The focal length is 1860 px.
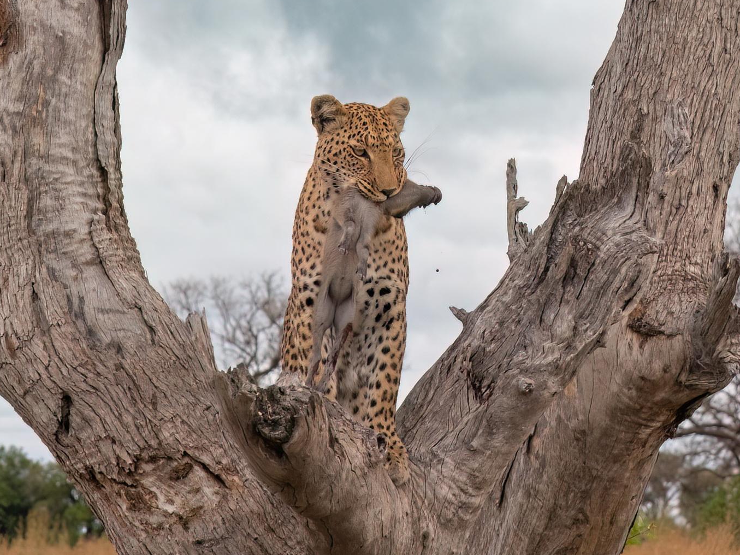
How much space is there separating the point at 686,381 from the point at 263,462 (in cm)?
279

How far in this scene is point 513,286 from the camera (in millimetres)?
11904

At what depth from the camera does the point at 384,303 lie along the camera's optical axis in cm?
1249

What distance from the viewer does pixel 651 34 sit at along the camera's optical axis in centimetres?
1212

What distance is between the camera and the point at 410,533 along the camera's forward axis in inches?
381

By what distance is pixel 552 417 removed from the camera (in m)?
10.8

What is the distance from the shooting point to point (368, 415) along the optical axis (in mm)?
11660

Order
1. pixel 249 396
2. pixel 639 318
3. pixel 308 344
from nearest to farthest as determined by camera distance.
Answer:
1. pixel 249 396
2. pixel 639 318
3. pixel 308 344

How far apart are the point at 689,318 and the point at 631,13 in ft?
10.5

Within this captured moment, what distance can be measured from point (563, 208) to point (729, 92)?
1.53 m

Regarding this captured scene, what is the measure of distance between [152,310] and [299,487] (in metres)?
1.24

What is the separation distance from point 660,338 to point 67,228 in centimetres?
323

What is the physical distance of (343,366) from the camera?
41.0 feet

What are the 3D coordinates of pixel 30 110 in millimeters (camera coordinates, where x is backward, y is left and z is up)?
(-8948, 1630, 804)

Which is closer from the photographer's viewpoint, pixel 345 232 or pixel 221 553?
pixel 221 553

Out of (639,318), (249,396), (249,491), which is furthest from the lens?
(639,318)

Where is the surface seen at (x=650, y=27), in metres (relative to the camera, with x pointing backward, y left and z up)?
(-12.16, -1.83, 1.63)

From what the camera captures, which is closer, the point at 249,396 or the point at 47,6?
the point at 249,396

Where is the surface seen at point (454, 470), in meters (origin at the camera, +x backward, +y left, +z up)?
(-9.99, -0.45, -1.03)

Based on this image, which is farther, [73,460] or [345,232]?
[345,232]

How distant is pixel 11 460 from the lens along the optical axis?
134ft

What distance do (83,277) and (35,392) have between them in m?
0.58

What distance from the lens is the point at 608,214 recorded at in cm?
1148
